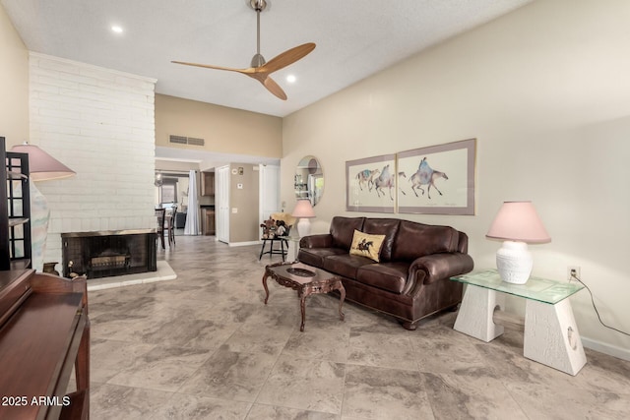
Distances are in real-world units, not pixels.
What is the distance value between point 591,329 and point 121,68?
602 centimetres

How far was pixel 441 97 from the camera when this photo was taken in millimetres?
3402

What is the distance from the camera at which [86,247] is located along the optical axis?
3961mm

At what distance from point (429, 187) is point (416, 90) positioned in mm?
1259

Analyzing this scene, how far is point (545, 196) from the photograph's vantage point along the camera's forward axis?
8.59ft

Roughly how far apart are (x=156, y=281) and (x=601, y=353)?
485 centimetres

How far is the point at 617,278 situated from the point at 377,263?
1950 mm

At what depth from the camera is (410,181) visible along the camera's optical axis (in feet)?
12.3

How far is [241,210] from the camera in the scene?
7.32 metres

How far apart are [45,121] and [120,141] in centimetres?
82

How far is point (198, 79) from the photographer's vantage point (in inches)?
170

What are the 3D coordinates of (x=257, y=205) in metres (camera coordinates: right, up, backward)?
(-1.50, 0.13, -7.50)

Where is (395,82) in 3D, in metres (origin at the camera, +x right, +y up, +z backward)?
(1.09, 1.73, -3.90)

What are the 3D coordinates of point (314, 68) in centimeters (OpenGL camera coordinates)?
(-1, 195, -396)

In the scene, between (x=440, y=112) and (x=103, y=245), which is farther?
(x=103, y=245)

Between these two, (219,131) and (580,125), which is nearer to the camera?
(580,125)

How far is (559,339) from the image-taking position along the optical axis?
6.69 feet

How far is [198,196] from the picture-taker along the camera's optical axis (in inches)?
363

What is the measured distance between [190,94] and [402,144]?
3689 mm

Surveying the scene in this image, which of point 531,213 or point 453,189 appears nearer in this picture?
point 531,213

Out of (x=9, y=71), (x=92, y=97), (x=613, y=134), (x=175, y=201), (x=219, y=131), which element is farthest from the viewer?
(x=175, y=201)

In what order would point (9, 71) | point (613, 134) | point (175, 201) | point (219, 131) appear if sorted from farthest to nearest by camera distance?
1. point (175, 201)
2. point (219, 131)
3. point (9, 71)
4. point (613, 134)

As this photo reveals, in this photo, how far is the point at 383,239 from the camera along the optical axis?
3529 mm
